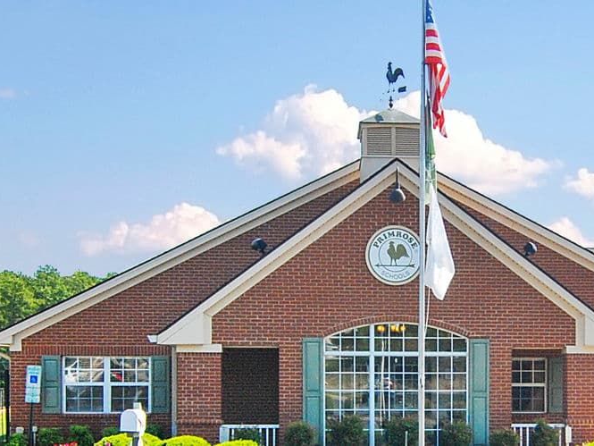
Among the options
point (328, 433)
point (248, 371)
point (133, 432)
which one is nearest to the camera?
point (133, 432)

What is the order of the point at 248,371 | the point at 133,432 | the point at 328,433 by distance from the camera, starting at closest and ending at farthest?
the point at 133,432 < the point at 328,433 < the point at 248,371

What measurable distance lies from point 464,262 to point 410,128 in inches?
226

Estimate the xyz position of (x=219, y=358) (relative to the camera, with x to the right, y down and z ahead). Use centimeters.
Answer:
(-124, 219, 2390)

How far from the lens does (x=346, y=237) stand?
79.1ft

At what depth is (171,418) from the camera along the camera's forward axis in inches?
1013

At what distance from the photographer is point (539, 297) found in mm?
23921

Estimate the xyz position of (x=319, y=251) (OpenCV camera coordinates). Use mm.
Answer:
(370, 466, 23980)

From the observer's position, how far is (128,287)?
26354 millimetres

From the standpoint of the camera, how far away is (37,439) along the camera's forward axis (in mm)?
23921

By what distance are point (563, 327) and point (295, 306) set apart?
14.5 feet

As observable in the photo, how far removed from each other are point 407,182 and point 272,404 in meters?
5.08

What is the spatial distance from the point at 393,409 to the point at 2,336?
7035mm

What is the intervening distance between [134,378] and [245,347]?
2.86 meters

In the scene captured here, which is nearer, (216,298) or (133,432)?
(133,432)

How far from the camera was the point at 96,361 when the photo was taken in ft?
85.5

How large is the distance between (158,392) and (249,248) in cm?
326

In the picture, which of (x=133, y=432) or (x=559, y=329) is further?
(x=559, y=329)

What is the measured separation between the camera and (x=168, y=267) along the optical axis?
26820 millimetres

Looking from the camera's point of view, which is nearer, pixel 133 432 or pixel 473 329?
pixel 133 432

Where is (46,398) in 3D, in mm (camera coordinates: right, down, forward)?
(-4327, 3032, 25863)

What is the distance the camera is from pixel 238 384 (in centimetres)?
2768

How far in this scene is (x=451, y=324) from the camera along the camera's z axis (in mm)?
23706
